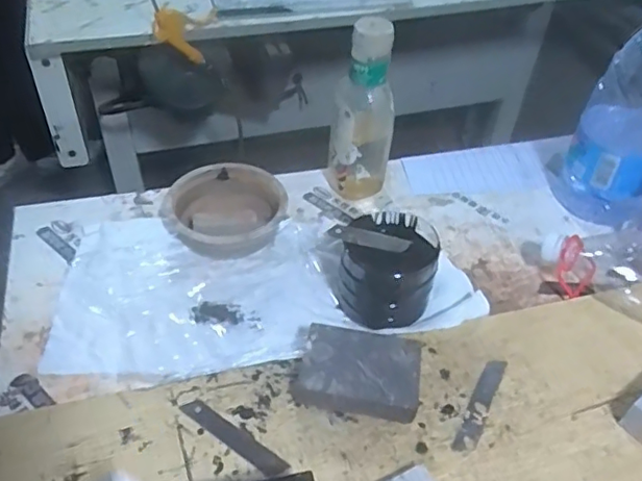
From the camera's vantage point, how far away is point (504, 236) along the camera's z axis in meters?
0.706

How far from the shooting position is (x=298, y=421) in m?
0.512

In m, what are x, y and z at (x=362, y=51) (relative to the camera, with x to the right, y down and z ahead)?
(0.042, -0.194, 0.628)

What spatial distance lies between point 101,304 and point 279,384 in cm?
20.3

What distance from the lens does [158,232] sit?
0.681m

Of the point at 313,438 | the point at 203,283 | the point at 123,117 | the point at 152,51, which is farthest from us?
the point at 123,117

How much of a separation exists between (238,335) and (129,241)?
0.579ft

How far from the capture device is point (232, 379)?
534 mm

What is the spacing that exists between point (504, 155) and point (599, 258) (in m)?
0.213

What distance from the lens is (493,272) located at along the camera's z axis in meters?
0.667

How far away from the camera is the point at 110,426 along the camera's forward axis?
0.497 meters

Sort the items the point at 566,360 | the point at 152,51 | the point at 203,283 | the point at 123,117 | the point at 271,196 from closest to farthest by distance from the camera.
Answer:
the point at 566,360, the point at 203,283, the point at 271,196, the point at 152,51, the point at 123,117

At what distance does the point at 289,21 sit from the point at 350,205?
18.66 inches

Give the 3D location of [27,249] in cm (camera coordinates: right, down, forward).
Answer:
(-32.1, 1.0, 66.1)

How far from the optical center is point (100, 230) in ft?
2.184

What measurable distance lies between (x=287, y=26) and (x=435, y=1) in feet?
0.940

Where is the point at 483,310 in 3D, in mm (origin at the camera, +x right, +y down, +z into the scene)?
(160, 69, 607)

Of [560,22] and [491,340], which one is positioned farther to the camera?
[560,22]

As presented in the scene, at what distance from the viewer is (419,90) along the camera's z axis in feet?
5.843

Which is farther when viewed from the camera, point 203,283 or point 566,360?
point 203,283

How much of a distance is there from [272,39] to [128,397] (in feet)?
2.512

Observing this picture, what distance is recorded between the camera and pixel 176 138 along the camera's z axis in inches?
64.76

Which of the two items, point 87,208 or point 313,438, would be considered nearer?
point 313,438
